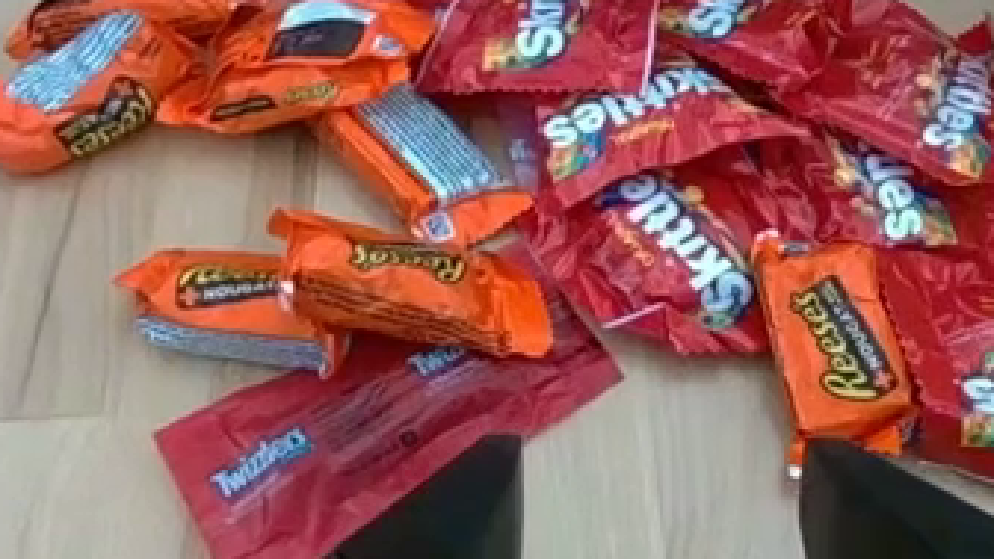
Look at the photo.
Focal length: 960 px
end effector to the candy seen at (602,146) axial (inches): 6.7
